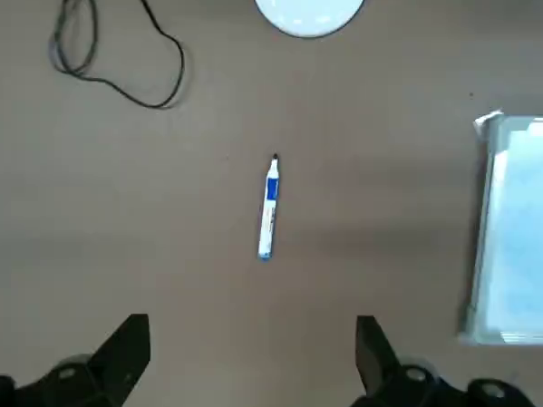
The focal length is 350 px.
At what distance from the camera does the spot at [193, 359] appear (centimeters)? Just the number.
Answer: 49.2
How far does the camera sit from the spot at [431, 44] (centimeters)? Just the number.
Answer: 41.9
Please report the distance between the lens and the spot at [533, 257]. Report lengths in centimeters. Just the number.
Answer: 44.7
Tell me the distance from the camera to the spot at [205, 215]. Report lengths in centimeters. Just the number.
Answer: 46.0
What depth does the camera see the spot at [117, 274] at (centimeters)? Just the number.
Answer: 47.6
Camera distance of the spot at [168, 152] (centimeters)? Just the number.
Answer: 44.9
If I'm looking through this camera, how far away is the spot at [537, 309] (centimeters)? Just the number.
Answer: 45.8
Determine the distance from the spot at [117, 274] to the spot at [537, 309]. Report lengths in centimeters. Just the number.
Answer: 56.3
